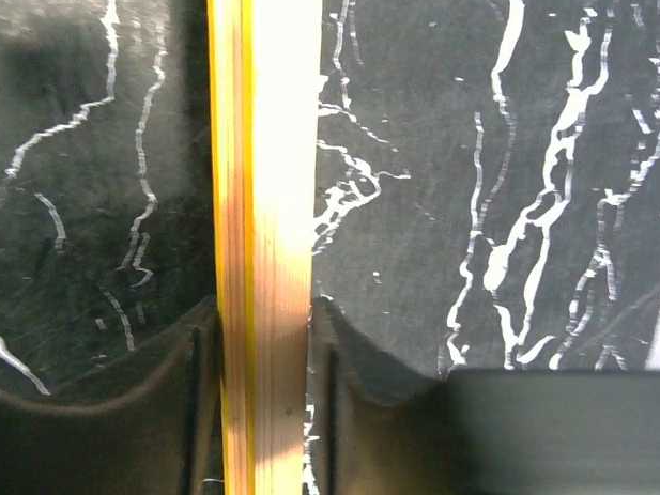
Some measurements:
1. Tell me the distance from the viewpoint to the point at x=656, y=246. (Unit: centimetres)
26.9 cm
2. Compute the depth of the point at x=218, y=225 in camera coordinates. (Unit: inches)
4.6 in
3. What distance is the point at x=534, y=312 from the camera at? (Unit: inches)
9.3 in
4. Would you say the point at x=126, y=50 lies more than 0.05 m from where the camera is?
yes
